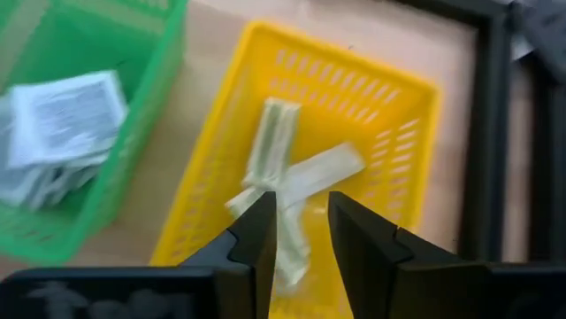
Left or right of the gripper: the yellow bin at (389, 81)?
right
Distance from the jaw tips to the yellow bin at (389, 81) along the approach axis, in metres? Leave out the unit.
0.071
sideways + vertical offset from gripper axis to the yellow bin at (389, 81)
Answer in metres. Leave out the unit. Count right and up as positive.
0.051, 0.040
